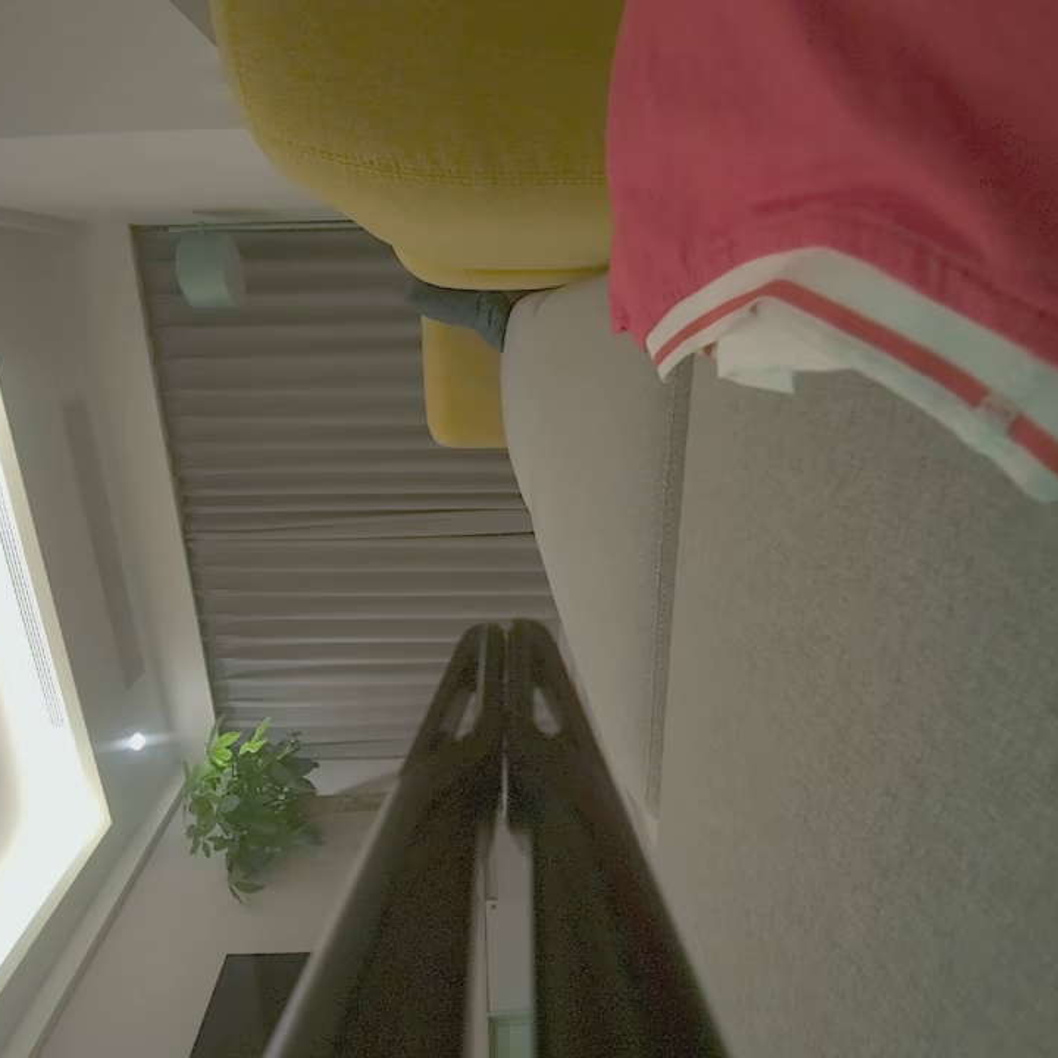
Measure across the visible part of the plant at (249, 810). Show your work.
Physical size ≈ 57.0 cm
Edges: (189, 815), (309, 807)
Size in the image = √((309 − 189)² + (815 − 807)²) = 120 px
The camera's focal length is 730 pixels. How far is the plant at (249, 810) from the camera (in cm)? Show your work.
Depth = focal length × physical size ÷ size in the image = 730 × 57.0 ÷ 120 = 346.8 cm
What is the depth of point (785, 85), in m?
0.127
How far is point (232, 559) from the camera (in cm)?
394.3
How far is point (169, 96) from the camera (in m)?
1.555
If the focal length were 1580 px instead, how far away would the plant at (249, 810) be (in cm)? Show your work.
Depth = focal length × physical size ÷ size in the image = 1580 × 57.0 ÷ 120 = 750.5 cm
